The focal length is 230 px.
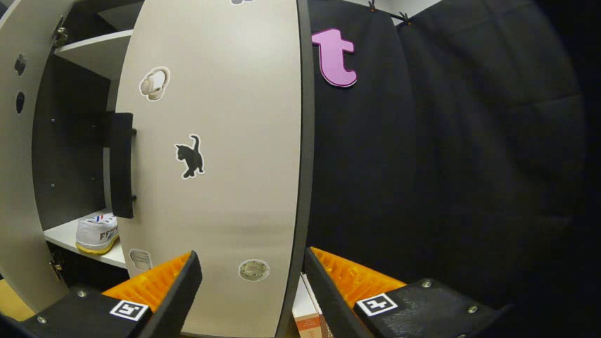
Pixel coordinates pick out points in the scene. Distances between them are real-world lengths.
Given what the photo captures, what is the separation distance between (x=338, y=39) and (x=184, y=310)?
37.71 inches

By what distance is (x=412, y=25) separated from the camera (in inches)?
32.07

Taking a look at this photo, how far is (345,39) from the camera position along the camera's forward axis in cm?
78.2

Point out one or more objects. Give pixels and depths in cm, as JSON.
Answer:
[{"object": "shoe", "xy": [98, 233], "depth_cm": 23.8}, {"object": "black kitten sticker", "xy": [191, 155], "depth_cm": 24.3}]

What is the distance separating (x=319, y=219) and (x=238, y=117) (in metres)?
0.68

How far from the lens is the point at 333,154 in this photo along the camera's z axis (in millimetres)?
825

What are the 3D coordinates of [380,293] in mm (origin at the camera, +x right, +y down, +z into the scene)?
(45, 71, 92)

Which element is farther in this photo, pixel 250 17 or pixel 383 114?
pixel 383 114

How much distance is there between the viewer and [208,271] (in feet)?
0.87

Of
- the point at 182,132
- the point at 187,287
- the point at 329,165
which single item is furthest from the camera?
the point at 329,165

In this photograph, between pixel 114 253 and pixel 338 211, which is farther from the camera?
pixel 338 211

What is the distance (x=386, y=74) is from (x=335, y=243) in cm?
82.3

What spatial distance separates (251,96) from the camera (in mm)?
252

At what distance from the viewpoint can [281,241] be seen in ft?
0.93

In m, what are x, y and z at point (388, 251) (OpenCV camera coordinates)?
(0.428, 0.436, 0.933)

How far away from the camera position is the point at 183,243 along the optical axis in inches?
9.93

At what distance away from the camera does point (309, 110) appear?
0.27m

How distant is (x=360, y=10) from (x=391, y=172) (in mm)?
849
